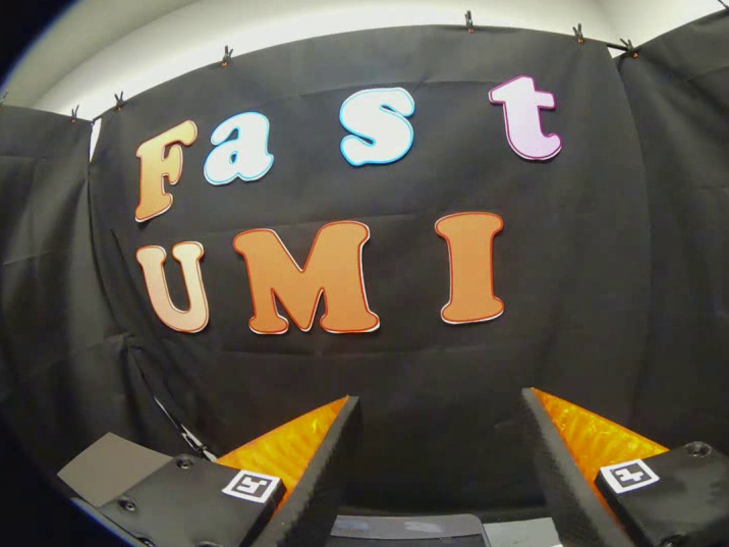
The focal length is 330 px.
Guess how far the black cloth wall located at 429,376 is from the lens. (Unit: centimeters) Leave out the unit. 83.4
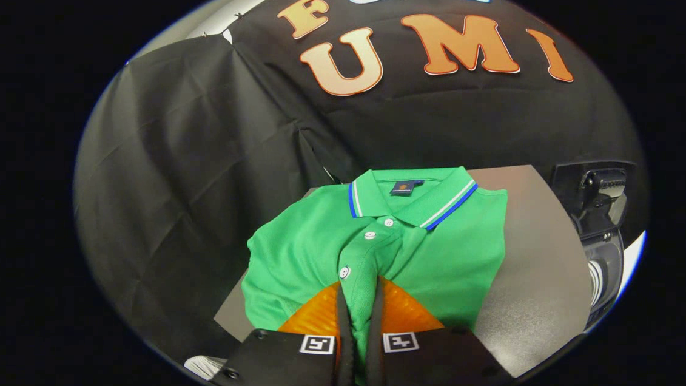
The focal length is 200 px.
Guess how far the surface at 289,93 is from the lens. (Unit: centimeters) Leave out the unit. 82.6
